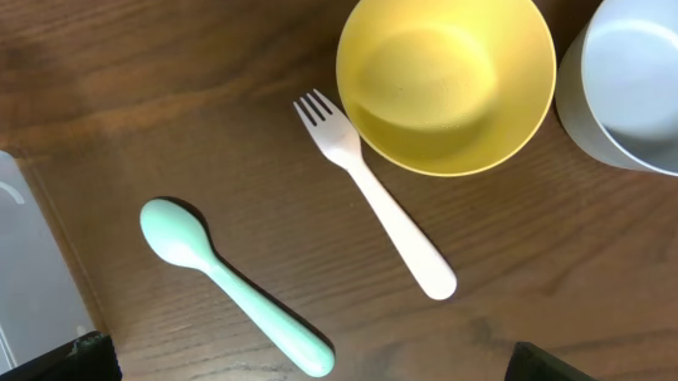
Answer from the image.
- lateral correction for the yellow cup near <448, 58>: right
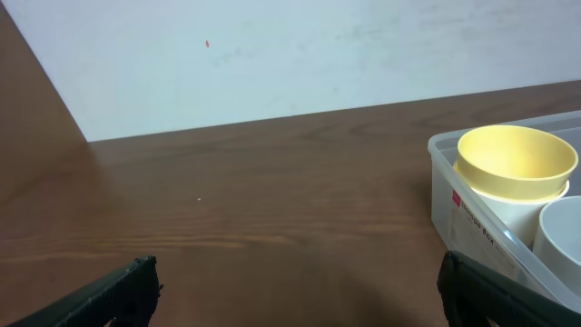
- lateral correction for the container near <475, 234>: right
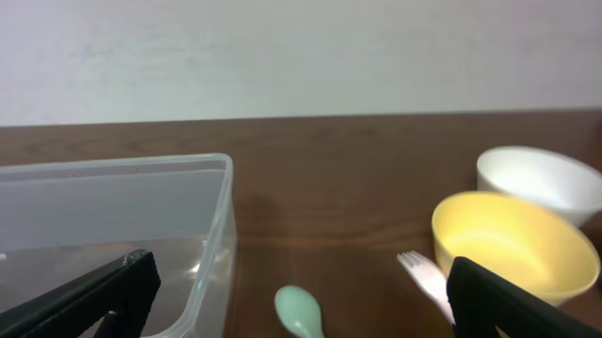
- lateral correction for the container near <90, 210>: left
